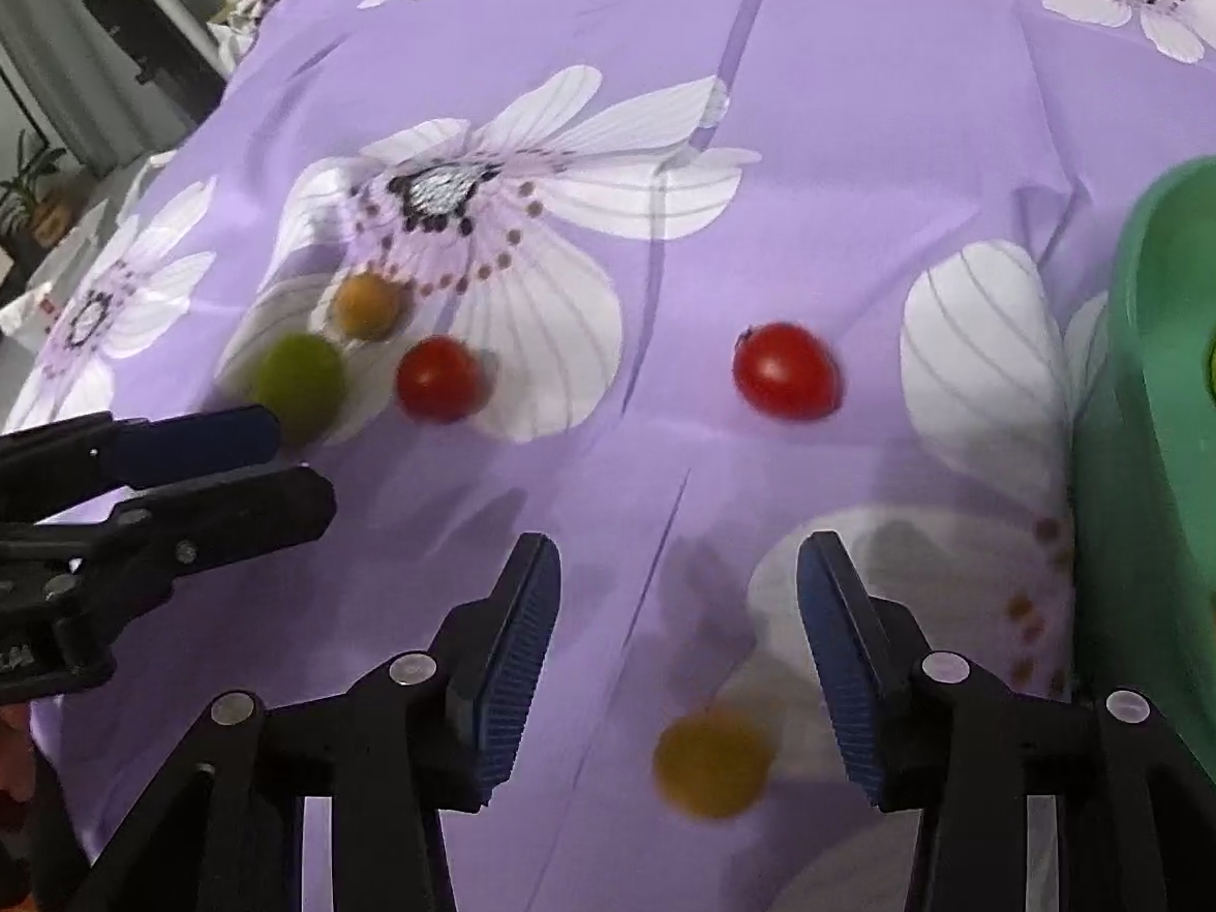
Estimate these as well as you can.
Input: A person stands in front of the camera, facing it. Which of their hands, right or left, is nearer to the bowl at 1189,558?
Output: Left
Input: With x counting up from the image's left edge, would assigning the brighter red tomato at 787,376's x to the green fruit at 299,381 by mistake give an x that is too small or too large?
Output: Too large
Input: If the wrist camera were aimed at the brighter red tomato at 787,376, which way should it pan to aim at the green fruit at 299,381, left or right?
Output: Left
